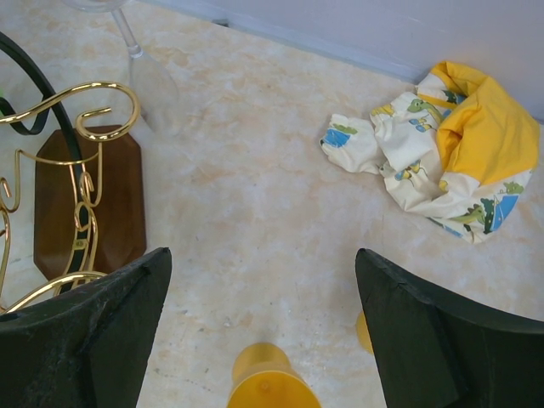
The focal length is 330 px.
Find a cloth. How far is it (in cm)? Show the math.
Position in the image: (452, 146)
Edges: (387, 103), (521, 192)
Span in the image = √((521 − 387)² + (192 − 103)²) = 161 px
Physical span ≈ 22.8 cm
Distance from the camera = focal length × physical span ÷ span in the image = 330 × 22.8 ÷ 161 = 46.7 cm
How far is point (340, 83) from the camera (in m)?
0.532
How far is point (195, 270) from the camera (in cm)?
44.5
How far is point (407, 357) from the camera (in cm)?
9.5
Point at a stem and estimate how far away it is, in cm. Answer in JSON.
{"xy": [134, 50], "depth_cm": 31.8}
